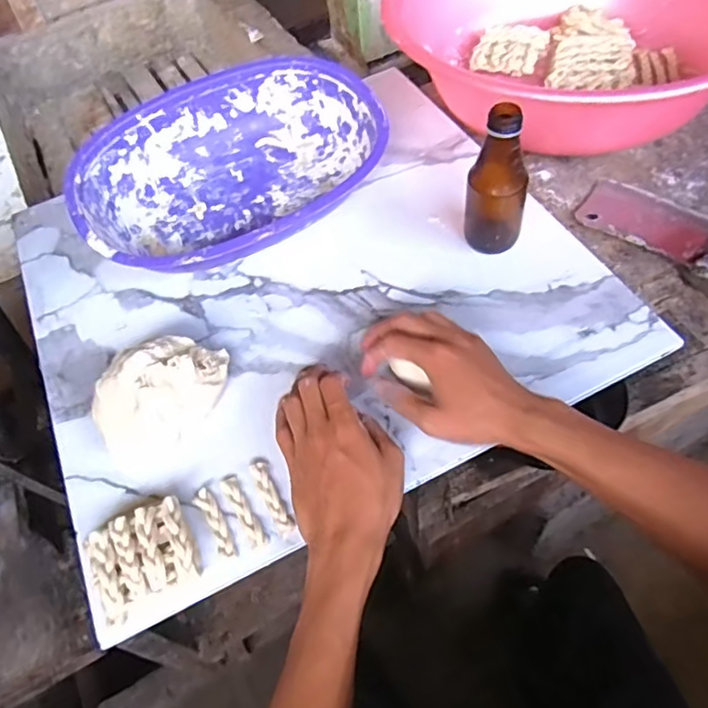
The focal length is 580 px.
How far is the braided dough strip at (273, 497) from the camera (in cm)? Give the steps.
Endpoints: (255, 460), (289, 534)
True size ~ 6.1 cm
Size in pixels = sqrt((289 - 255)**2 + (534 - 460)**2) = 81 px
Depth = focal length * true size / size in pixels = 580 * 6.1 / 81 = 43.7 cm
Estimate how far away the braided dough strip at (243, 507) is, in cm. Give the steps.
Endpoints: (225, 477), (261, 546)
True size ~ 5.8 cm
Size in pixels = sqrt((261 - 225)**2 + (546 - 477)**2) = 78 px
Depth = focal length * true size / size in pixels = 580 * 5.8 / 78 = 43.1 cm
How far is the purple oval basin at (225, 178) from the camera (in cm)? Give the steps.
Endpoints: (74, 227), (379, 100)
True size ~ 33.0 cm
Size in pixels = sqrt((379 - 74)**2 + (227 - 100)**2) = 330 px
Depth = focal length * true size / size in pixels = 580 * 33.0 / 330 = 58.0 cm
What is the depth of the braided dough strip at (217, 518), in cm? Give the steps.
Endpoints: (200, 489), (233, 556)
True size ~ 5.5 cm
Size in pixels = sqrt((233 - 200)**2 + (556 - 489)**2) = 75 px
Depth = focal length * true size / size in pixels = 580 * 5.5 / 75 = 42.5 cm
